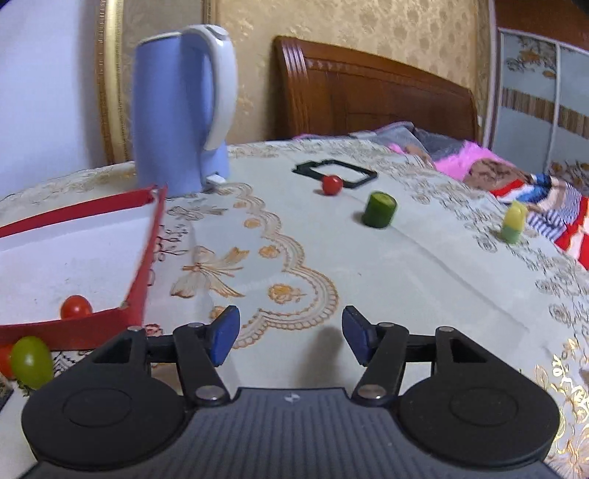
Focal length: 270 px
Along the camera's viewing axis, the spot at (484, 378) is 2.0 in out.
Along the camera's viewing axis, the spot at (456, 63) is 56.8 in out.
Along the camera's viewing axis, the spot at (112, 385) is 2.0 in out.
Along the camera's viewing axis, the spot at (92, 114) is 25.9 in out.
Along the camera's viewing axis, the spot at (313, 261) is 9.0 in out.
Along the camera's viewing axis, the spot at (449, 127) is 58.0 in out.
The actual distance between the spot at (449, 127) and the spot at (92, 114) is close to 75.3 in.
